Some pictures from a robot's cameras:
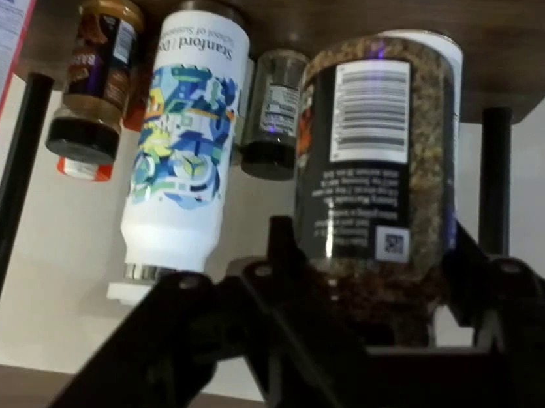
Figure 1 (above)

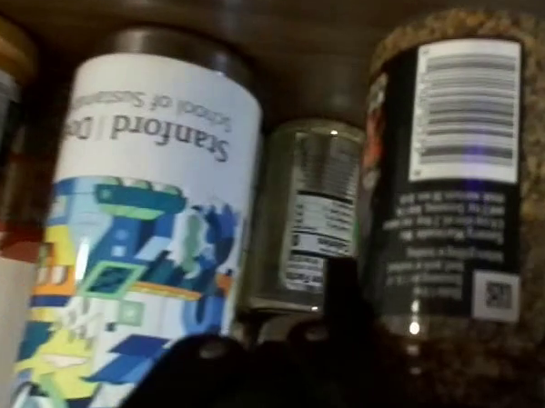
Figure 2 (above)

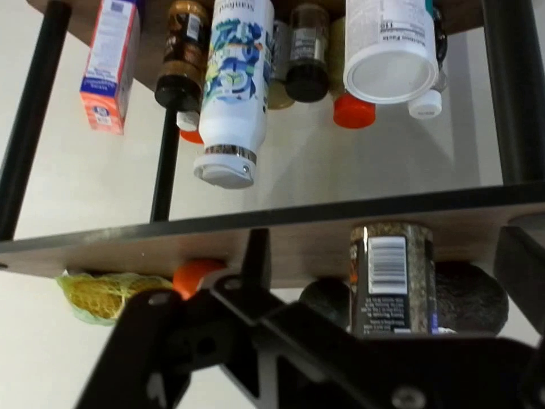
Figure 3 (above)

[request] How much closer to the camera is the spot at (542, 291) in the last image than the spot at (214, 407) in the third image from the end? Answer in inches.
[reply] 12.5 inches
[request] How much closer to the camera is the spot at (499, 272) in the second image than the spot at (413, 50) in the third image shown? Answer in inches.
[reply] 11.2 inches
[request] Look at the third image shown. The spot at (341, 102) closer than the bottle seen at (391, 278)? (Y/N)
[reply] N
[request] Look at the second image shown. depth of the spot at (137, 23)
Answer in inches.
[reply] 10.7 inches
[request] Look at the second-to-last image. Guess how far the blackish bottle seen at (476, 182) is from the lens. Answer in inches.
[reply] 5.3 inches
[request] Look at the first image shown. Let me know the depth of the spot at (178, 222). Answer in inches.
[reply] 13.8 inches
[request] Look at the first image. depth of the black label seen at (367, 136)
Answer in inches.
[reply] 5.5 inches
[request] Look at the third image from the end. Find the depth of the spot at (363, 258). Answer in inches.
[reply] 5.2 inches
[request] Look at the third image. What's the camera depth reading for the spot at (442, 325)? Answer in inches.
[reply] 12.6 inches
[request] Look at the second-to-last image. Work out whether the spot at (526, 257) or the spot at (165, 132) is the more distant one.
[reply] the spot at (165, 132)
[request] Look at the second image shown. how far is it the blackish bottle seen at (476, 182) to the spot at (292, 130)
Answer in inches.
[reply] 7.9 inches
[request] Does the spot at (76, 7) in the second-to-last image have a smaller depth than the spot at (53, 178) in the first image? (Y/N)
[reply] Y
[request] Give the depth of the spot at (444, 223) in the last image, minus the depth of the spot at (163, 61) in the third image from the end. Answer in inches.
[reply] -5.7 inches
